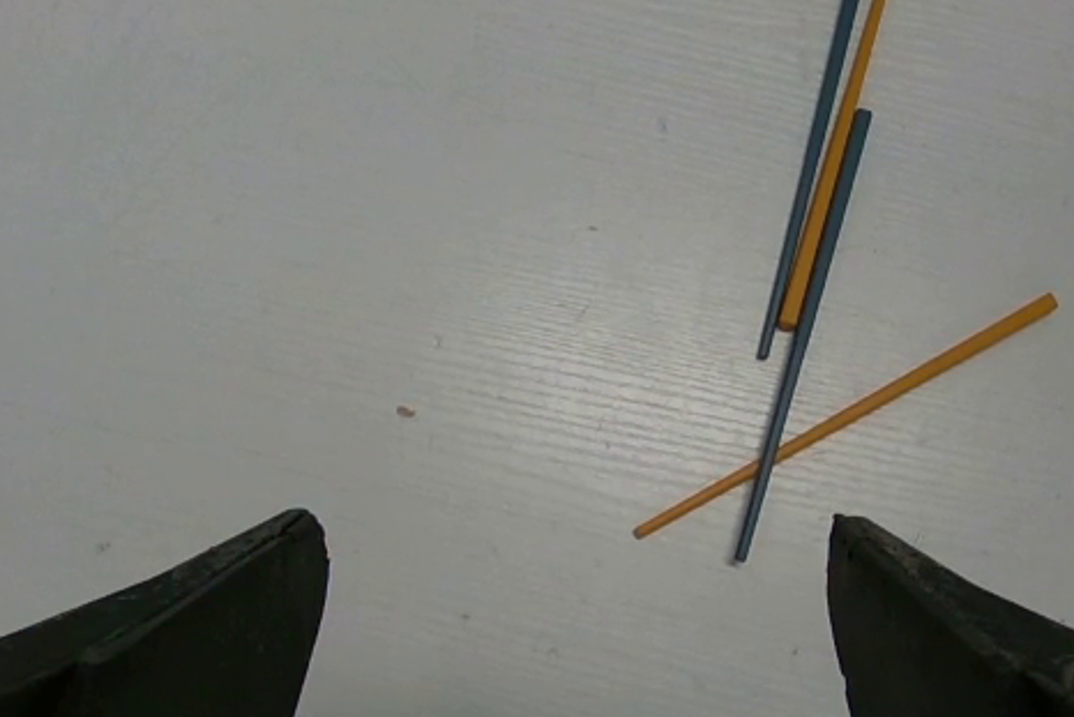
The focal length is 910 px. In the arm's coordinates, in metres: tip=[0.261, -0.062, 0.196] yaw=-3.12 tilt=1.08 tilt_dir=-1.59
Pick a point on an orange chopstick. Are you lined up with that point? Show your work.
Orange chopstick: at (1045, 307)
Going straight down, the gripper lands at: (555, 574)
Offset right in the image ≈ 0.189 m
Offset up in the image ≈ 0.103 m
Image right, in the arm's axes = (cos(yaw), sin(yaw)) = (cos(-3.12), sin(-3.12)) = (-1.000, -0.022)
Image up, in the arm's axes = (-sin(yaw), cos(yaw)) = (0.022, -1.000)
Move = offset right × image right + offset up × image up = 0.189 × (-1.000, -0.022) + 0.103 × (0.022, -1.000) = (-0.187, -0.107) m
New position = tip + move = (0.261, -0.062) + (-0.187, -0.107) = (0.074, -0.169) m
Distance to move = √((-0.187)² + (-0.107)²) = 0.215 m
Lined up (within 0.02 m)? 0.215 ≥ 0.02, so no
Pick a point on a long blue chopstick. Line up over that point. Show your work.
Long blue chopstick: at (860, 118)
Going straight down, the gripper lands at: (555, 574)
Offset right in the image ≈ 0.119 m
Offset up in the image ≈ 0.179 m
Image right, in the arm's axes = (cos(yaw), sin(yaw)) = (cos(-3.12), sin(-3.12)) = (-1.000, -0.022)
Image up, in the arm's axes = (-sin(yaw), cos(yaw)) = (0.022, -1.000)
Move = offset right × image right + offset up × image up = 0.119 × (-1.000, -0.022) + 0.179 × (0.022, -1.000) = (-0.115, -0.182) m
New position = tip + move = (0.261, -0.062) + (-0.115, -0.182) = (0.146, -0.244) m
Distance to move = √((-0.115)² + (-0.182)²) = 0.215 m
Lined up before moving (within 0.02 m)? 0.215 ≥ 0.02, so no
